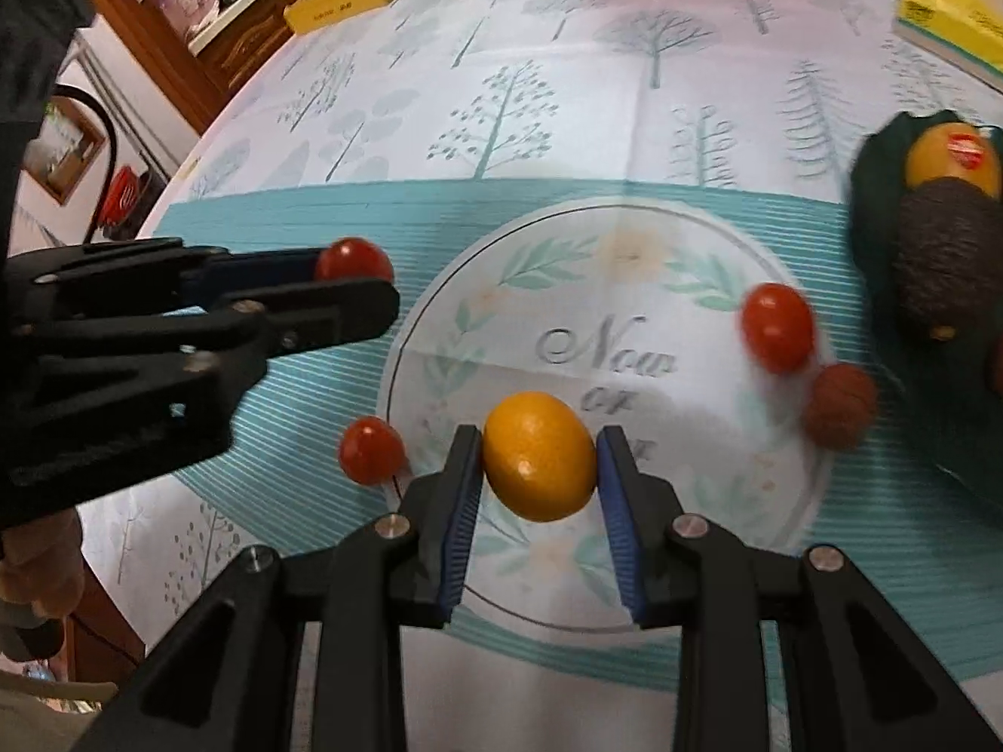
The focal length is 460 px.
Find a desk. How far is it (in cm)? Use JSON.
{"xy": [688, 63], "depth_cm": 27.5}
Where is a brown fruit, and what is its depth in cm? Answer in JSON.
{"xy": [841, 405], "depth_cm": 13.3}
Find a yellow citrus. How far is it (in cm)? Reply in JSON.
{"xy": [538, 455], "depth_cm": 10.4}
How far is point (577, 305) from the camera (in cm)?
20.7
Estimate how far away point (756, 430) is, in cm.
16.3
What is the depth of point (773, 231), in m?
0.201
